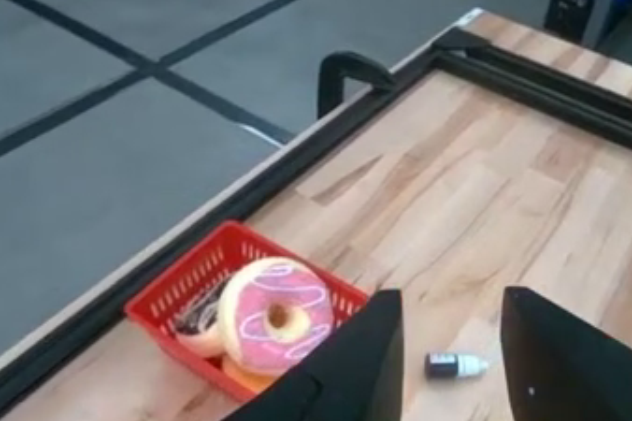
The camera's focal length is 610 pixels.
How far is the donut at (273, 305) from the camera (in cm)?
42.1
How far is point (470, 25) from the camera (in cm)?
90.7
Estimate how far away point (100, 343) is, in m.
0.47
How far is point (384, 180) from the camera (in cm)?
64.2
